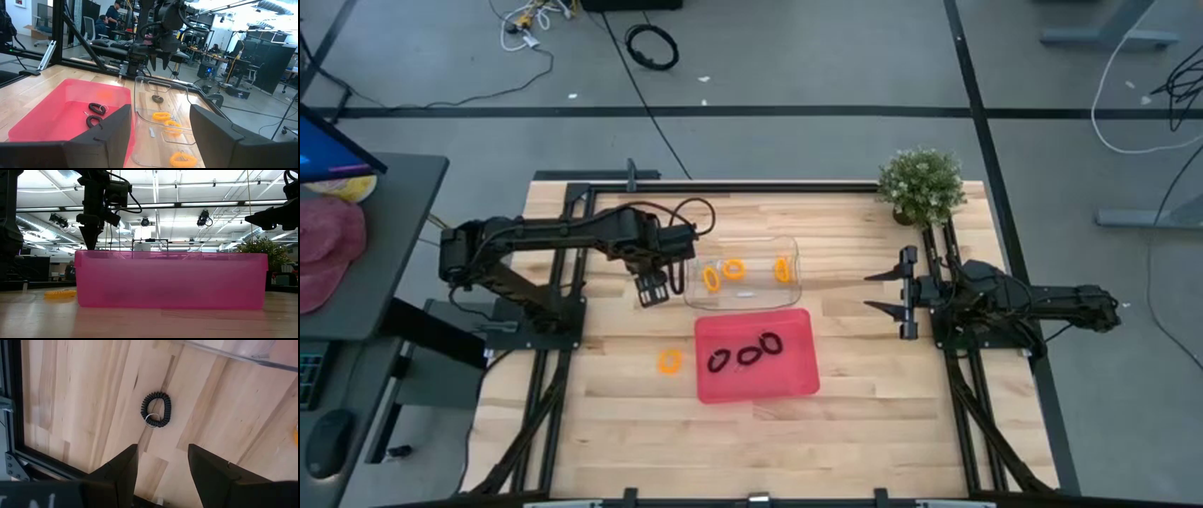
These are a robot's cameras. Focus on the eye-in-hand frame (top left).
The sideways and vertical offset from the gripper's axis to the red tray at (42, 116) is 22.6 centimetres left and 11.1 centimetres down.
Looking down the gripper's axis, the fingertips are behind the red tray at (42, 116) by 16.3 centimetres.
